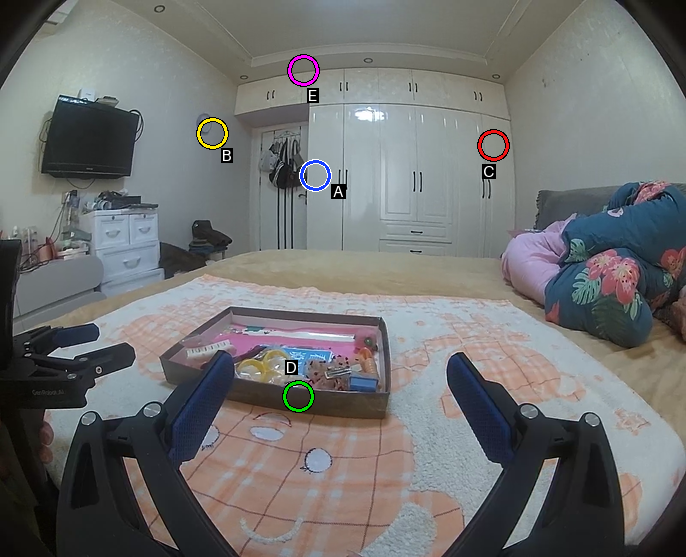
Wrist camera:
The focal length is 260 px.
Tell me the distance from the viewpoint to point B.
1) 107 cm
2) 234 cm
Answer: 2)
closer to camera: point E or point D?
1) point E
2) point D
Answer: 2)
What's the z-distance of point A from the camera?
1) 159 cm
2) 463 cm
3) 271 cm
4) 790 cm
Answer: 3)
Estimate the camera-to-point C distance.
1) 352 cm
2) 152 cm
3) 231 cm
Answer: 3)
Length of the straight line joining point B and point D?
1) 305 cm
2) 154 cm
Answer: 1)
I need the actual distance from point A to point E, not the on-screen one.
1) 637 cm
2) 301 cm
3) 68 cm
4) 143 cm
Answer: 4)
